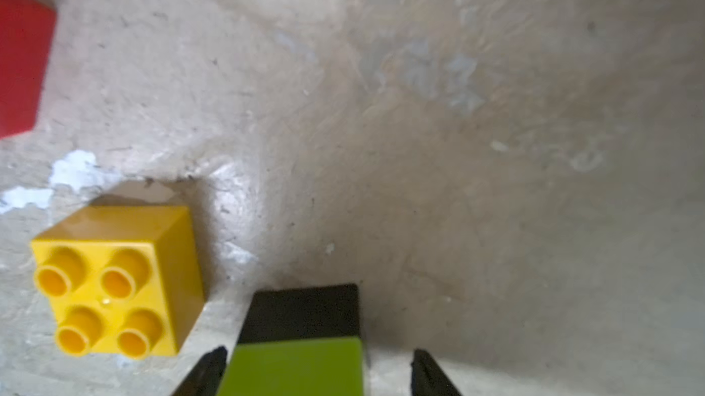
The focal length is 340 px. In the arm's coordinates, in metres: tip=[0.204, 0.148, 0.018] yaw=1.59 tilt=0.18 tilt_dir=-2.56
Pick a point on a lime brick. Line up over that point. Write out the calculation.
Lime brick: pixel (290, 391)
Where the gripper would land: (317, 338)
Gap right in the image ~ -0.003 m
Gap up in the image ~ 0.015 m, after correcting for the viewing angle (in raw pixels, the point is below the landing spot)
Image right, in the arm's axes = (cos(yaw), sin(yaw)) = (cos(1.59), sin(1.59)) = (-0.019, 1.000)
Image up, in the arm's axes = (-sin(yaw), cos(yaw)) = (-1.000, -0.019)
Move = gap right * image right + gap up * image up = -0.003 * (-0.019, 1.000) + 0.015 * (-1.000, -0.019) = (-0.015, -0.003) m
New position = tip + move = (0.204, 0.148) + (-0.015, -0.003) = (0.189, 0.145) m
Length of the move = sqrt((-0.015)**2 + (-0.003)**2) = 0.015 m
Lined up already (within 0.02 m)? 0.015 < 0.02, so yes
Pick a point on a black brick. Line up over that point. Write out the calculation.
Black brick: pixel (303, 313)
Where the gripper would land: (317, 338)
Gap right in the image ~ -0.003 m
Gap up in the image ~ 0.017 m
Image right, in the arm's axes = (cos(yaw), sin(yaw)) = (cos(1.59), sin(1.59)) = (-0.019, 1.000)
Image up, in the arm's axes = (-sin(yaw), cos(yaw)) = (-1.000, -0.019)
Move = gap right * image right + gap up * image up = -0.003 * (-0.019, 1.000) + 0.017 * (-1.000, -0.019) = (-0.017, -0.003) m
New position = tip + move = (0.204, 0.148) + (-0.017, -0.003) = (0.187, 0.145) m
Length of the move = sqrt((-0.017)**2 + (-0.003)**2) = 0.017 m
Lined up already (within 0.02 m)? 0.017 < 0.02, so yes
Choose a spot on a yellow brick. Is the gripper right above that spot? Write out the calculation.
Yellow brick: pixel (116, 283)
Where the gripper would land: (317, 338)
Gap right in the image ~ -0.046 m
Gap up in the image ~ 0.030 m
Image right, in the arm's axes = (cos(yaw), sin(yaw)) = (cos(1.59), sin(1.59)) = (-0.019, 1.000)
Image up, in the arm's axes = (-sin(yaw), cos(yaw)) = (-1.000, -0.019)
Move = gap right * image right + gap up * image up = -0.046 * (-0.019, 1.000) + 0.030 * (-1.000, -0.019) = (-0.029, -0.047) m
New position = tip + move = (0.204, 0.148) + (-0.029, -0.047) = (0.175, 0.101) m
Length of the move = sqrt((-0.029)**2 + (-0.047)**2) = 0.055 m
Lined up (within 0.02 m)? 0.055 >= 0.02, so no
